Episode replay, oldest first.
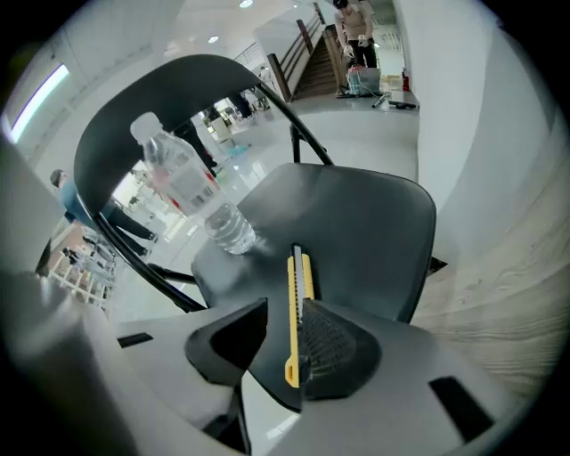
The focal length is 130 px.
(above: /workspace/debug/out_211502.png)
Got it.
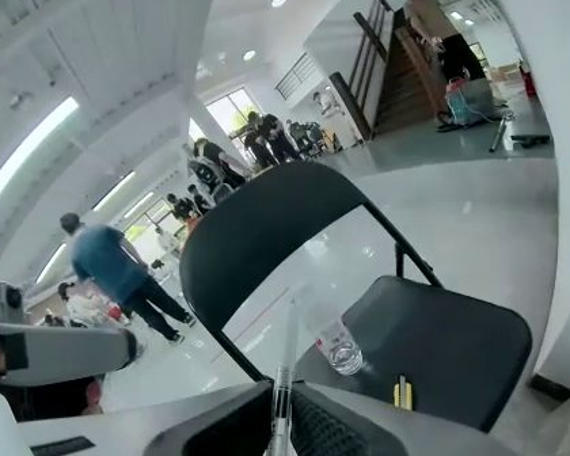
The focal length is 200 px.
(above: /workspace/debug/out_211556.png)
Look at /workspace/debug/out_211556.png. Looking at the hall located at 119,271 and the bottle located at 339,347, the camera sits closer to the bottle.
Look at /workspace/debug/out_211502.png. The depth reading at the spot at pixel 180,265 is 1068 mm.
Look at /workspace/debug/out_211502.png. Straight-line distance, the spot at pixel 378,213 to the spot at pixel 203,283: 334 mm.
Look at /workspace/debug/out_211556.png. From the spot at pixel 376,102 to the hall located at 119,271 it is 4876 mm.
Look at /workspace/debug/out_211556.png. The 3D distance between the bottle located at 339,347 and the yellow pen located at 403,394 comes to 134 mm.
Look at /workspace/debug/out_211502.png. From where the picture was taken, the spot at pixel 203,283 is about 234 mm away.
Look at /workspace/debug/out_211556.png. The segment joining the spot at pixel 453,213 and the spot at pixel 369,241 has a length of 663 mm.
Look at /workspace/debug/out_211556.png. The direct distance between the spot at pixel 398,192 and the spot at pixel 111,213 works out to 4830 mm.
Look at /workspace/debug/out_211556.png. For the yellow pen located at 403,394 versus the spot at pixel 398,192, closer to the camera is the yellow pen located at 403,394.
